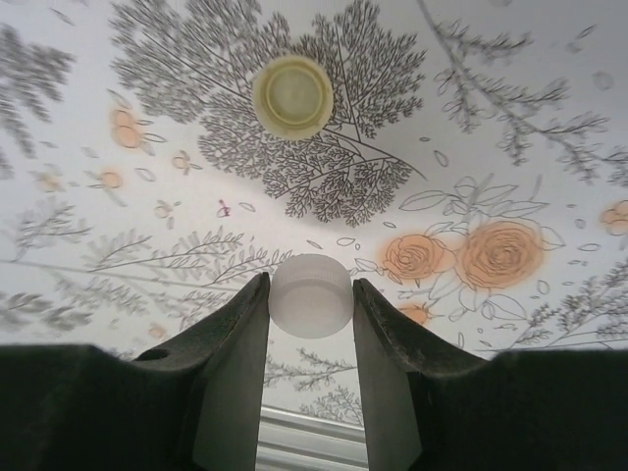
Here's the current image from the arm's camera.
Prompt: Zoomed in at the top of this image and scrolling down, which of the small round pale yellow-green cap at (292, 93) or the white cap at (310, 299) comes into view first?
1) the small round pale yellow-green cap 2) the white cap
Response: 1

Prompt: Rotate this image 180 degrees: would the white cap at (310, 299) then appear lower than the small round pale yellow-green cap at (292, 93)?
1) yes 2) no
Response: 2

